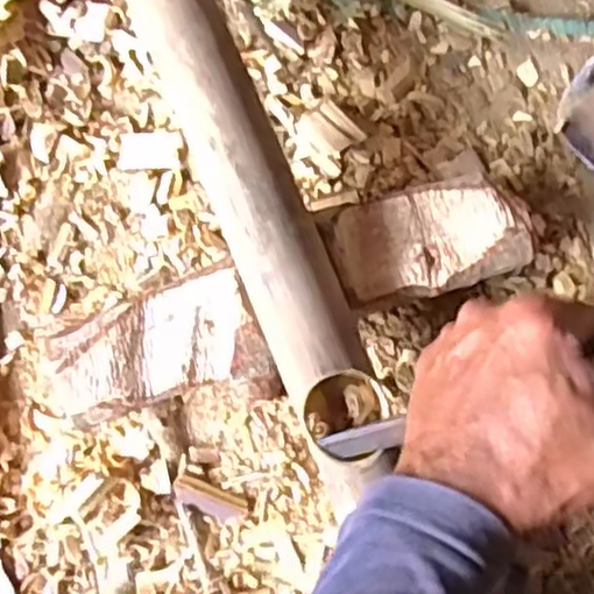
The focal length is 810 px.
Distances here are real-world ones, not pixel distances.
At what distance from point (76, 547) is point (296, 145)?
1.061ft

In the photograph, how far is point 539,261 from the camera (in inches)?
22.90

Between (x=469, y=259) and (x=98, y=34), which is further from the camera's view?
(x=98, y=34)

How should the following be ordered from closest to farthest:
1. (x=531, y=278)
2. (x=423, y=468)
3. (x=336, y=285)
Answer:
1. (x=423, y=468)
2. (x=336, y=285)
3. (x=531, y=278)

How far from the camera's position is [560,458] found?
1.086ft

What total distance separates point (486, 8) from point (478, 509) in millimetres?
439

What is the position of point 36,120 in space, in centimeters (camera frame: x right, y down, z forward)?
(-20.3, -13.7, 61.3)

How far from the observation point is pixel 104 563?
54.8 cm

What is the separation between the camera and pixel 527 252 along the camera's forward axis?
53.7 cm

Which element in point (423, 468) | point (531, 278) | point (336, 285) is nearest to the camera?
point (423, 468)

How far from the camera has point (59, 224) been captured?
0.602 meters

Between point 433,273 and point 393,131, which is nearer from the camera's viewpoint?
point 433,273

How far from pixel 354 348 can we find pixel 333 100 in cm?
21.9

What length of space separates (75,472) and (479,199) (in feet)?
1.086

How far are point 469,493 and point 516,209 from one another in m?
0.260

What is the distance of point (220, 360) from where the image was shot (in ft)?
1.764

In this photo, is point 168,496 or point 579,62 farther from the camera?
point 579,62

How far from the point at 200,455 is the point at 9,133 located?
0.942 ft

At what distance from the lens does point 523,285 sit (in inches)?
22.78

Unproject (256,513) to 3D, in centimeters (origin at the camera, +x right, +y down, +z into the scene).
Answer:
(-2.7, 14.3, 55.3)

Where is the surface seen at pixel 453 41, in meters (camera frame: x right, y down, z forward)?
(0.123, -0.201, 0.624)

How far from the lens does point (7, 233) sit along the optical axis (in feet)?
1.965

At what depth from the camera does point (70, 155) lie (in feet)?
2.013
